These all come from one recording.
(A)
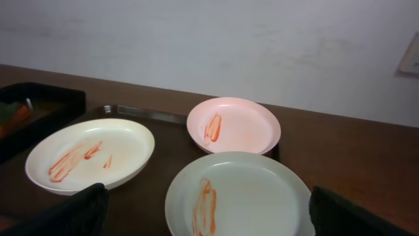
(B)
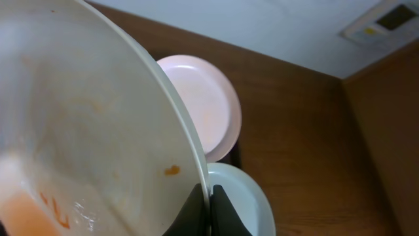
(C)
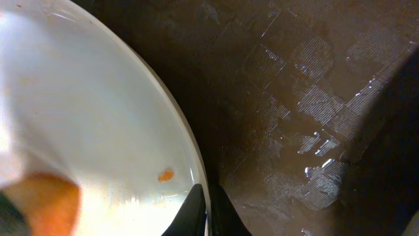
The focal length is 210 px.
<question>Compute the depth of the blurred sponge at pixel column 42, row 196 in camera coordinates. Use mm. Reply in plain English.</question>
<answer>122 millimeters from the camera.</answer>
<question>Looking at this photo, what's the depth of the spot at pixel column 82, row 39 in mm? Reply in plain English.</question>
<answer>It's roughly 94 millimeters from the lens.</answer>
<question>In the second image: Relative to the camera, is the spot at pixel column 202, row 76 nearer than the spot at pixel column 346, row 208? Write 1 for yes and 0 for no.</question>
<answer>1</answer>
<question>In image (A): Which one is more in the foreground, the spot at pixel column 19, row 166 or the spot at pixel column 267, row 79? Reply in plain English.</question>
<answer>I'd say the spot at pixel column 19, row 166.</answer>
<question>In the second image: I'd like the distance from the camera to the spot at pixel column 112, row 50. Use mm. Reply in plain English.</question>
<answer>Close to 105 millimeters.</answer>
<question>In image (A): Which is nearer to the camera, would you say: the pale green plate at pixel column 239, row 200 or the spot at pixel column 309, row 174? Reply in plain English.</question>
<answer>The closer one is the pale green plate at pixel column 239, row 200.</answer>
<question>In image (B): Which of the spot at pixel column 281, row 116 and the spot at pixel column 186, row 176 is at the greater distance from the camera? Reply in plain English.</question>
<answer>The spot at pixel column 281, row 116.</answer>
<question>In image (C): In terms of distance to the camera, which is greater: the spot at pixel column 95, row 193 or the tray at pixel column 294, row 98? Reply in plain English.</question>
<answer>The spot at pixel column 95, row 193, it's more distant.</answer>
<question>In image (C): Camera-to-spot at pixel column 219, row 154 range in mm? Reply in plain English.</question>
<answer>The camera is 95 millimeters from the spot at pixel column 219, row 154.</answer>
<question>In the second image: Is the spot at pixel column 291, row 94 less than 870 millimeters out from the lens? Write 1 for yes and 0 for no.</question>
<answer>1</answer>
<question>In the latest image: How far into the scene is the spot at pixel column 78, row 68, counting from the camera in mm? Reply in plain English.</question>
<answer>Close to 98 millimeters.</answer>
